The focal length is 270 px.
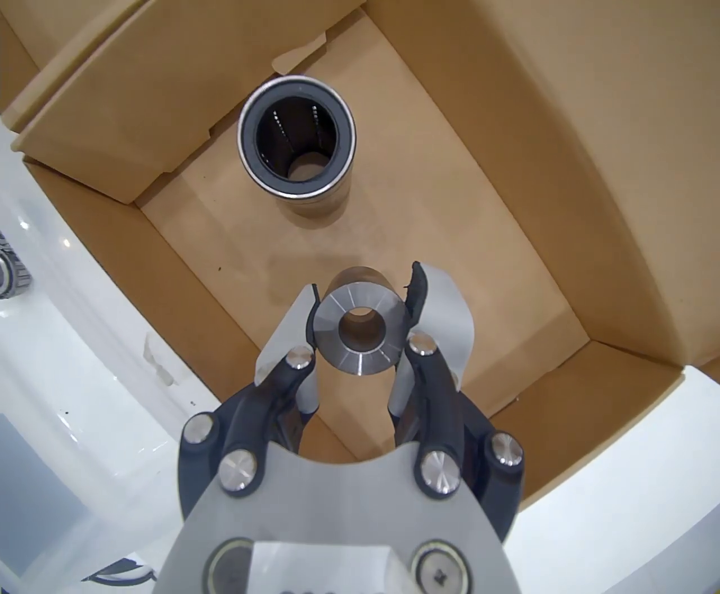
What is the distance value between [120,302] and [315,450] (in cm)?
13.6

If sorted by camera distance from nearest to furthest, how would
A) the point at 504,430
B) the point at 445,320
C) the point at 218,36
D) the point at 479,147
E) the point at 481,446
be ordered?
the point at 481,446, the point at 445,320, the point at 218,36, the point at 479,147, the point at 504,430

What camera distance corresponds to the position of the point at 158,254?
170 millimetres

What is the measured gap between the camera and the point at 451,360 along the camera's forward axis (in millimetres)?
89

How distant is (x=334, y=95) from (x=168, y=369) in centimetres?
14.2

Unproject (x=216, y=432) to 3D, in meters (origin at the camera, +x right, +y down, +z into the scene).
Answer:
(-0.035, 0.039, 0.070)

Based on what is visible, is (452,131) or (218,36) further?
(452,131)

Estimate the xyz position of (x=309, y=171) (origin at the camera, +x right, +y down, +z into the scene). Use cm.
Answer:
(-2.7, -7.5, 17.8)

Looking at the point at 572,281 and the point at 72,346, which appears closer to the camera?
the point at 572,281

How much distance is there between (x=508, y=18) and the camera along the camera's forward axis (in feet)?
0.33

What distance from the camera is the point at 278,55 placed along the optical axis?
0.509 ft

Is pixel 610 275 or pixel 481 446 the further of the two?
pixel 610 275

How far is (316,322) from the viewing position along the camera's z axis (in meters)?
0.11

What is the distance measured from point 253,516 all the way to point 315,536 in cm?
1.3

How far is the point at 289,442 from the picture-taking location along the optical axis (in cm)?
7.9

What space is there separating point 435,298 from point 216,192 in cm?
16.1

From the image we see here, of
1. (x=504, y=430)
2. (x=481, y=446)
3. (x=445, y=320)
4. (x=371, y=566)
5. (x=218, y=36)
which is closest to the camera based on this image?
(x=371, y=566)

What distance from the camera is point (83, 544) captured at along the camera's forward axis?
0.735 ft

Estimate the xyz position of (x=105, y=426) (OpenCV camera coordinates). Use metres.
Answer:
(-0.203, 0.119, 0.210)

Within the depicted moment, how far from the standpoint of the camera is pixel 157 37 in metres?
0.12

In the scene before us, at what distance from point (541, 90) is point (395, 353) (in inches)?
5.04

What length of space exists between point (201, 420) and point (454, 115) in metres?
0.19

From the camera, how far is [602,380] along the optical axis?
0.535ft
